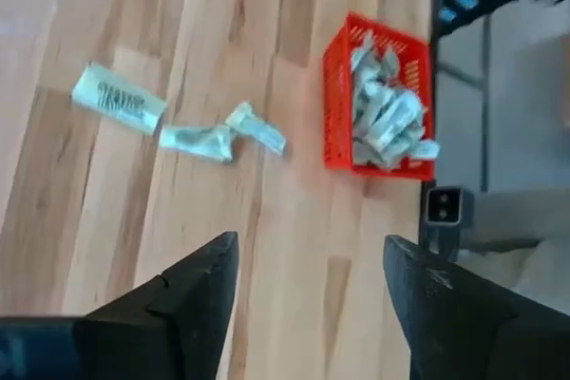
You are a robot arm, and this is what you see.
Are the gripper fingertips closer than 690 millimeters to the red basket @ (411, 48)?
Yep
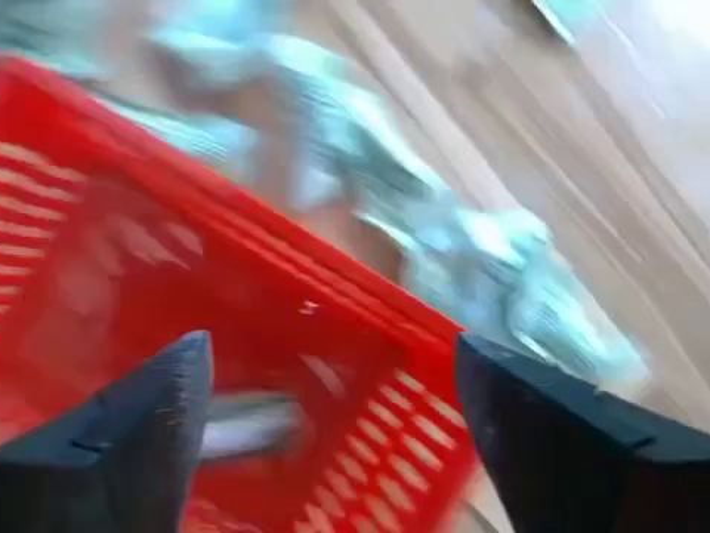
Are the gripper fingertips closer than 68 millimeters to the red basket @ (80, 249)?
Nope
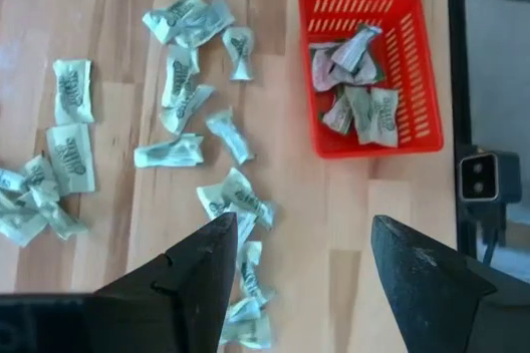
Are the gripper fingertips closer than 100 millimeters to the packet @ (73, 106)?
Nope
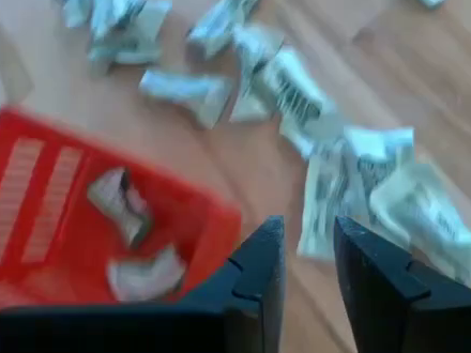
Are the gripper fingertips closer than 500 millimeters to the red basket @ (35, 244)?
Yep
